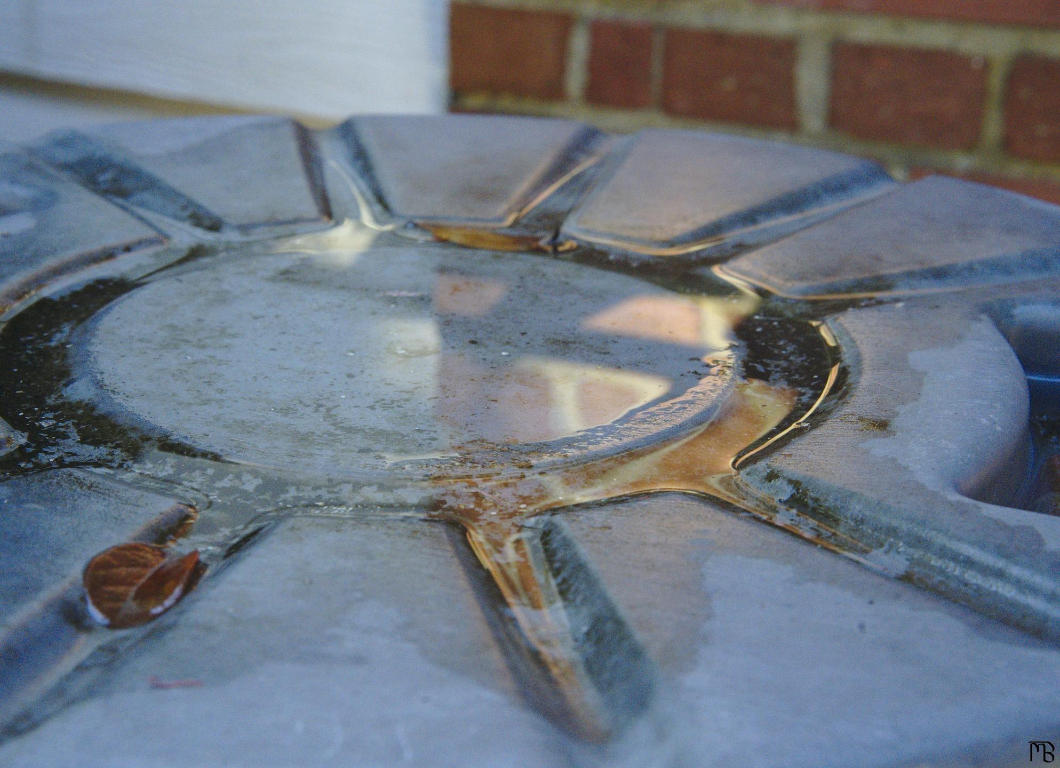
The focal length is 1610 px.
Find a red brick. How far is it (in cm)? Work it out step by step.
Position in the image: (907, 95)
Endpoints: (832, 84), (981, 106)
Size in the image = √((981 − 832)² + (106 − 84)²) = 151 px
Actual size ≈ 19.5 cm
Distance = focal length × actual size / size in the image = 1610 × 19.5 / 151 = 207.9 cm
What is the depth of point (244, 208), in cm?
125.6
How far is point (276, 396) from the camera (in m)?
0.97
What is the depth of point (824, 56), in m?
2.11
